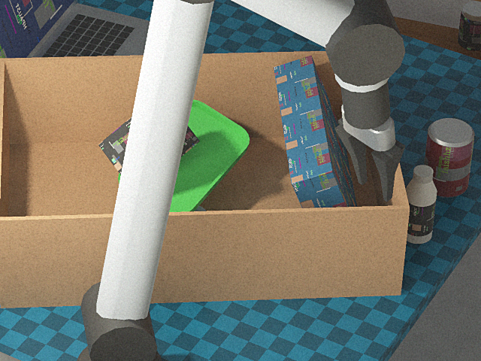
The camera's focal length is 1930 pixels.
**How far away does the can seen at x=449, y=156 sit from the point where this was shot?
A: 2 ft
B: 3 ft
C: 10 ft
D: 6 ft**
C

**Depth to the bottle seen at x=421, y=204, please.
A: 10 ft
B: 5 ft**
A

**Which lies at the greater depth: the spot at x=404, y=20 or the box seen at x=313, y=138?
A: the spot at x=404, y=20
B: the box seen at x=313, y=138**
A

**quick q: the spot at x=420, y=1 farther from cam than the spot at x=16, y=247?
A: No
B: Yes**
B

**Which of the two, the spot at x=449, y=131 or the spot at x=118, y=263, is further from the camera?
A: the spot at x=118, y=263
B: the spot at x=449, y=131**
B

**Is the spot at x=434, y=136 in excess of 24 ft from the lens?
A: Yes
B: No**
B

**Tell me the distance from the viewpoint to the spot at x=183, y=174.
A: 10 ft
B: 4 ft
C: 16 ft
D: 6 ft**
A

